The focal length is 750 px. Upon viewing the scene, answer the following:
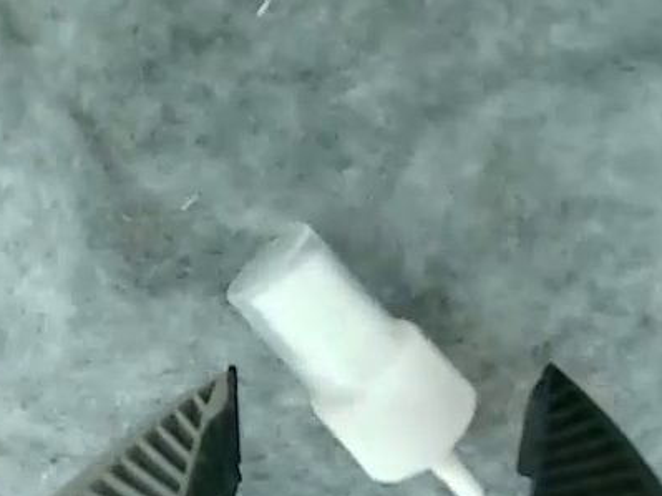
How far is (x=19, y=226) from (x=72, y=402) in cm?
3.6

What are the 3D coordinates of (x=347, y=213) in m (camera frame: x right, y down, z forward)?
(0.003, -0.006, 0.137)

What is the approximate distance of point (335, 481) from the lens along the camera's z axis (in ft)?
0.501

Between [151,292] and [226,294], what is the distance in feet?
0.047

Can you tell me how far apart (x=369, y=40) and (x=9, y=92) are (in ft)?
0.208

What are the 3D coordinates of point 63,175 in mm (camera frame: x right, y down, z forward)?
(-49, -13, 137)

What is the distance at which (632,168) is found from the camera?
0.439ft

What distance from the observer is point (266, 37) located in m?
0.132

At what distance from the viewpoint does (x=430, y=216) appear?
13.6 cm

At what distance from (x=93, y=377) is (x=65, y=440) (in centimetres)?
1.6

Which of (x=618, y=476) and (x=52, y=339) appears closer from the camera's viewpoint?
(x=618, y=476)

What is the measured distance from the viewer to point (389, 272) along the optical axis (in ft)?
0.458

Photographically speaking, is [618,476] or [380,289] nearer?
[618,476]

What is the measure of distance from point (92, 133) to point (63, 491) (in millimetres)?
66

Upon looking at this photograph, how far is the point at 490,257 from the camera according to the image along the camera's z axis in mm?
138

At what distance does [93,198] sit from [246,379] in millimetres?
45

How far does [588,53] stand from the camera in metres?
0.129

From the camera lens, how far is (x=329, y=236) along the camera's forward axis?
5.43 inches

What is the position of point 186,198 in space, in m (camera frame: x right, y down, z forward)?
(-0.027, -0.009, 0.139)

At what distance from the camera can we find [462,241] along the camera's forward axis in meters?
0.137
